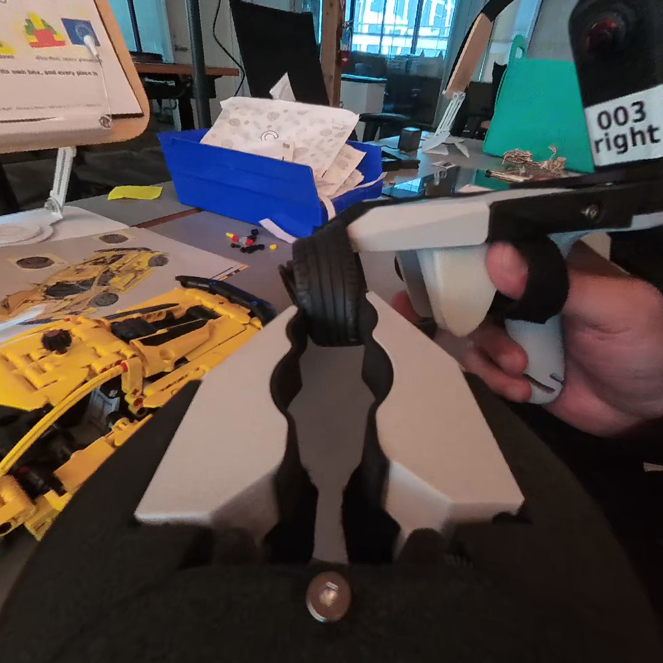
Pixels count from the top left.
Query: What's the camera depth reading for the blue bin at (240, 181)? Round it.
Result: It's 54 centimeters away.
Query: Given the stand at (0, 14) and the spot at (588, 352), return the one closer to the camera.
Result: Should be the spot at (588, 352).
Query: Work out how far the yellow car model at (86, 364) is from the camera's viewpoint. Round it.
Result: Maybe 20 centimeters.
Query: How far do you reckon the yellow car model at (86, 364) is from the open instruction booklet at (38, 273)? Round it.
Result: Roughly 26 centimeters in a straight line.
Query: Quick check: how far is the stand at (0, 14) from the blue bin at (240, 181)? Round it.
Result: Roughly 27 centimeters in a straight line.
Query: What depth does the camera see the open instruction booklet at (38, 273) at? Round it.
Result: 38 centimeters.
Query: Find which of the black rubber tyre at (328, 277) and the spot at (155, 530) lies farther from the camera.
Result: Probably the black rubber tyre at (328, 277).
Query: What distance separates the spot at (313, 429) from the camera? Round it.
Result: 26 centimeters or so.
